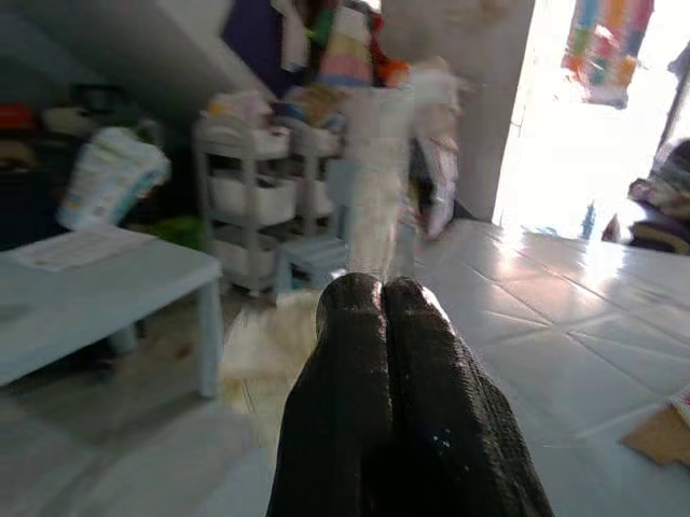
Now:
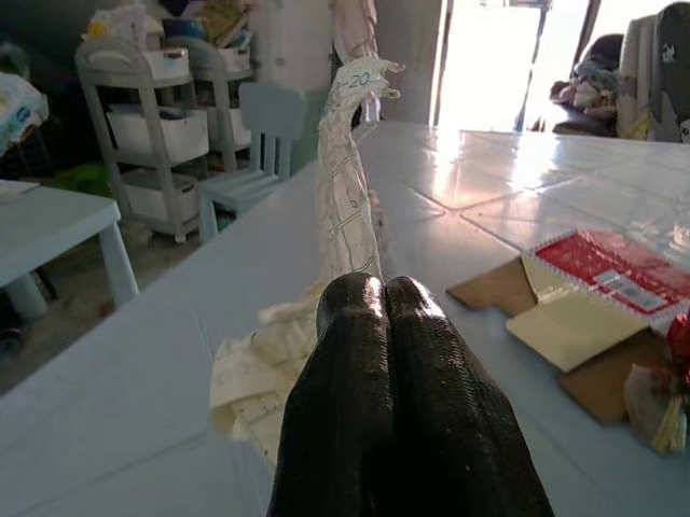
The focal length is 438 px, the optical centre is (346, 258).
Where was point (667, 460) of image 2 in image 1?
out of view
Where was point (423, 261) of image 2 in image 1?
[534, 372]
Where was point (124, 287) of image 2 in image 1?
[210, 336]
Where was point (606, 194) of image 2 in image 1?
out of view
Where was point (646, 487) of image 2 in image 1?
out of view
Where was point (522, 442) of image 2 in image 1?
on the gripper
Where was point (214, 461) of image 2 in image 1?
out of view
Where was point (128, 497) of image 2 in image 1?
out of view
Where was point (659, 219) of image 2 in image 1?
out of view
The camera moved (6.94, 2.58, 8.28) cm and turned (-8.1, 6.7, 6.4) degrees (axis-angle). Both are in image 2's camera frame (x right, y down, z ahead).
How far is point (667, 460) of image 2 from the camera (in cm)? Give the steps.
Same point in image 1: out of view, so can't triangulate
Estimated depth ≈ 17.5 cm
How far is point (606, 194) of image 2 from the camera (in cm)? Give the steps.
Same point in image 1: out of view, so can't triangulate
Estimated depth ≈ 46.7 cm
